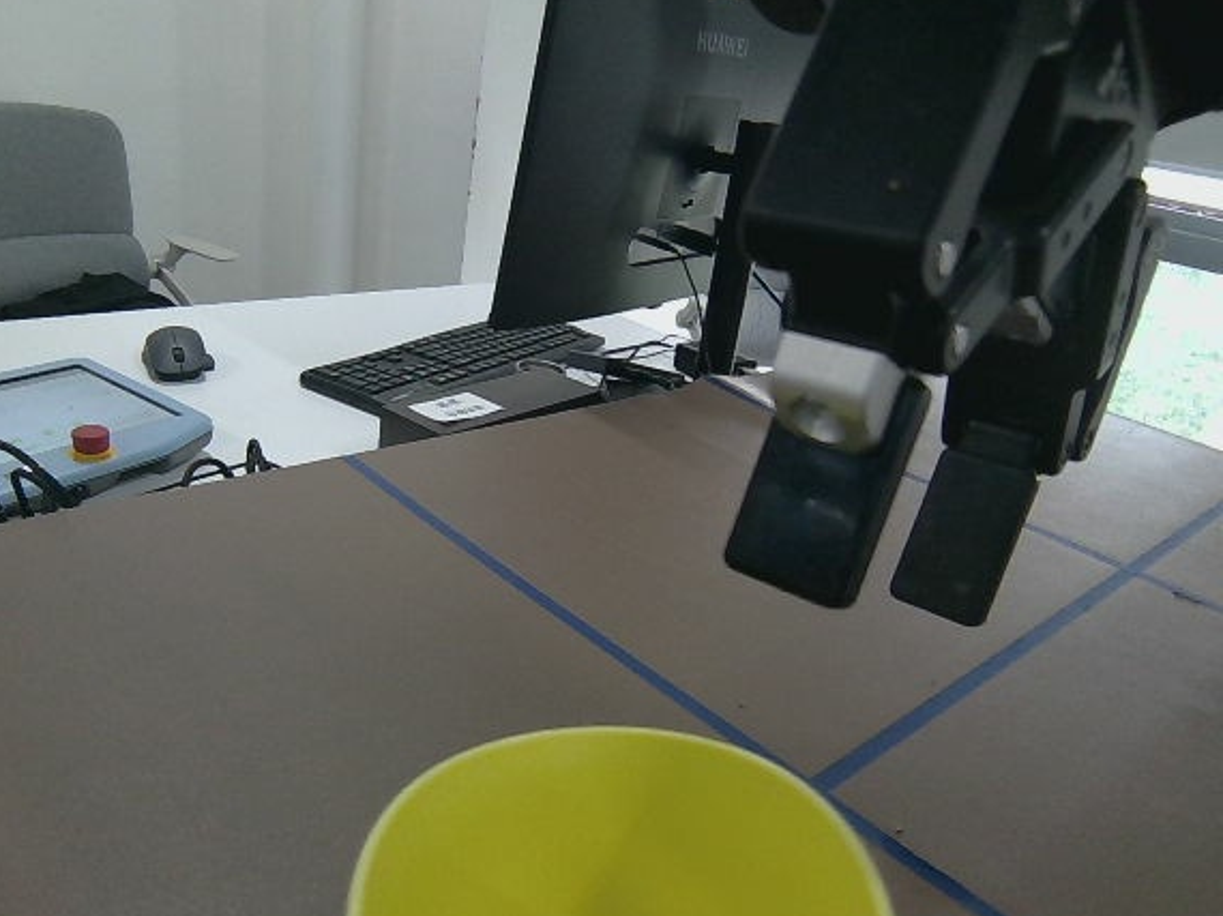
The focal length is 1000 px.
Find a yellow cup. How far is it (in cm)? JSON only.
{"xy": [606, 872], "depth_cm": 15.7}
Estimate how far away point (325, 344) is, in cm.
118.0
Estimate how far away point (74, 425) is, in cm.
82.9
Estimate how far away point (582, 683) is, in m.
0.50
